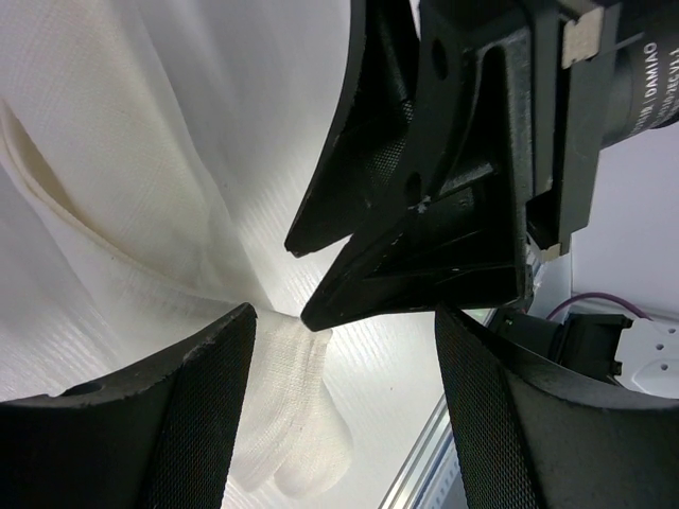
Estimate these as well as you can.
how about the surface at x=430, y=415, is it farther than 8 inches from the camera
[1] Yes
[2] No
[1]
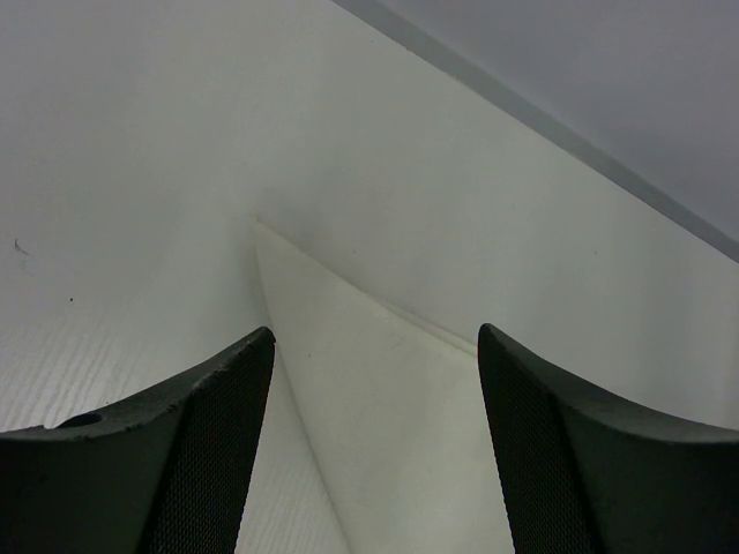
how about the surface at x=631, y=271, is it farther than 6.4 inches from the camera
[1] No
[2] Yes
[2]
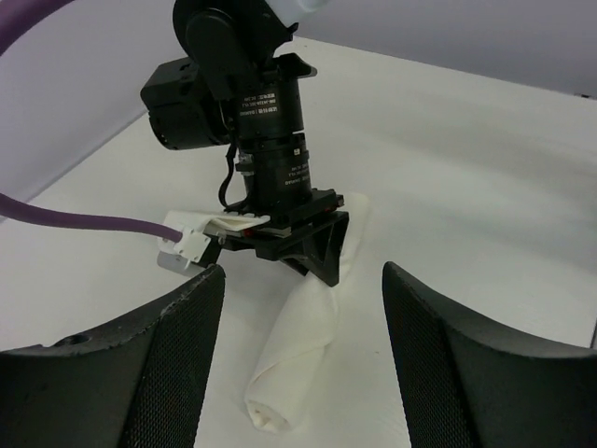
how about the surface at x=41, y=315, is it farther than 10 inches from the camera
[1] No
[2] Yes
[2]
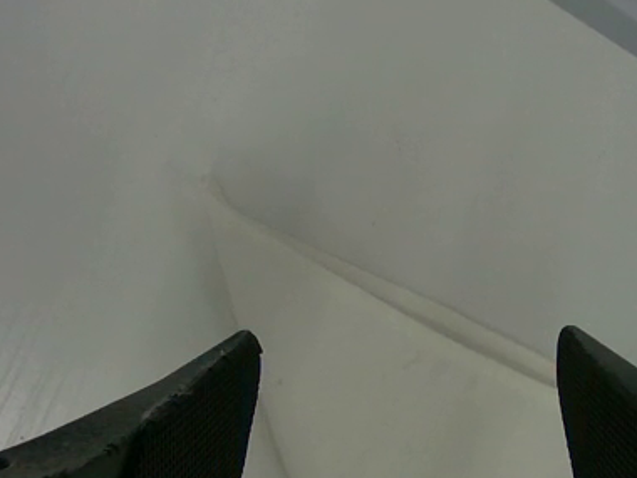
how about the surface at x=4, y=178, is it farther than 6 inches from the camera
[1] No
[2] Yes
[2]
